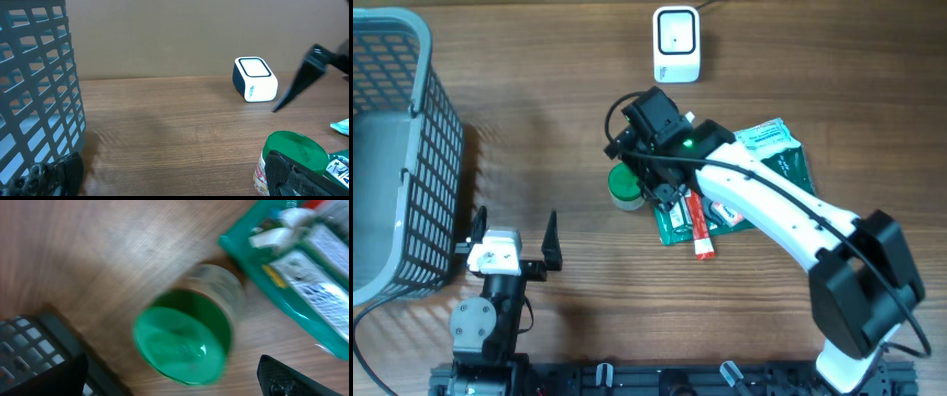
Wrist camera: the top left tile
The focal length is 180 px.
- gripper to the scanner located at (254, 80): go left or go right?
(A) left (B) right
- B
- how far till the fingertips are even with the scanner located at (254, 80)
(A) 21 centimetres (B) 36 centimetres
- B
